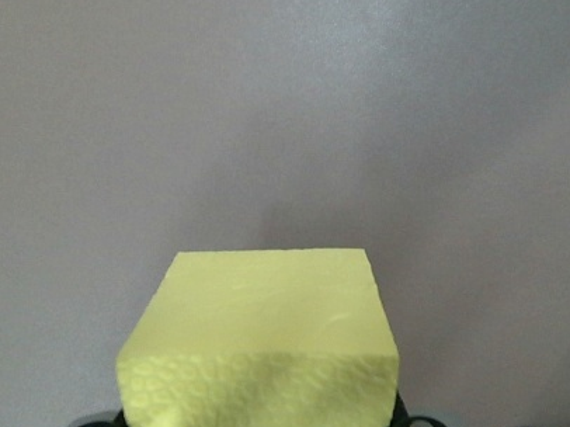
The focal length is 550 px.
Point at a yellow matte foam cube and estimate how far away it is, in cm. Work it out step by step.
Pixel: (257, 363)
Edges: (118, 381), (396, 381)
Size in pixels = 396 - 118 = 278 px
Actual size ≈ 5.9 cm
Depth = focal length * actual size / size in pixels = 550 * 5.9 / 278 = 11.7 cm
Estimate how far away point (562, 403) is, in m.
0.307
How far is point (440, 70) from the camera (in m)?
0.285
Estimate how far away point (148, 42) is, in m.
0.292
